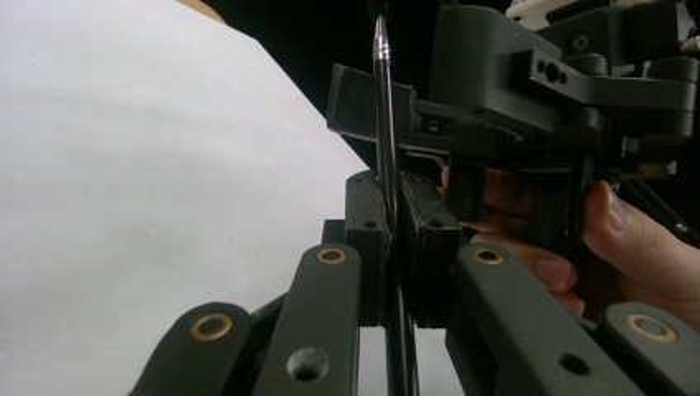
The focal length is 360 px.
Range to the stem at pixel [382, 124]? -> The depth is 0.100 metres.
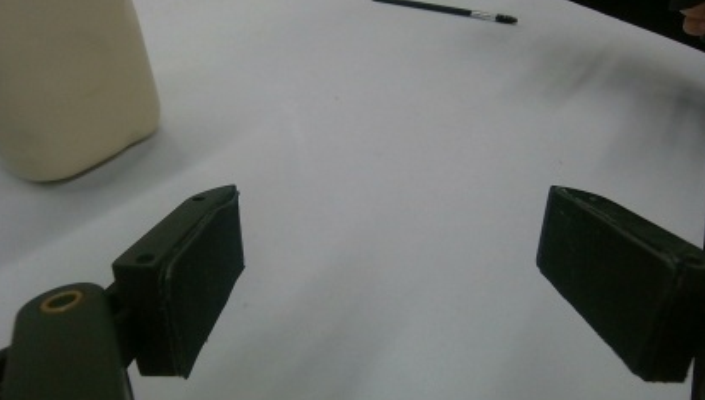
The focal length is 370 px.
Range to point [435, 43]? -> The depth is 0.371 metres.
